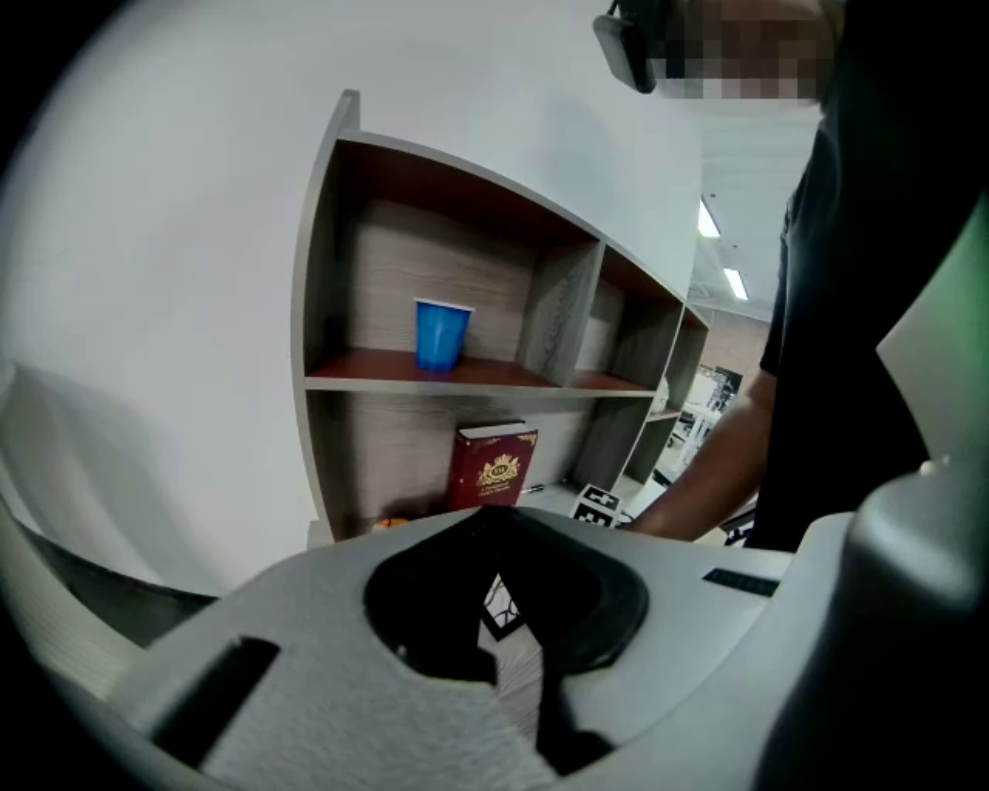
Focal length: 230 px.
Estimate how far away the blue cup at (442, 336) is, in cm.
26.2
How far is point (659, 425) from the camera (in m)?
0.67
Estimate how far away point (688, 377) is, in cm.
58.3
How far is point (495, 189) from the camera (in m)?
0.19
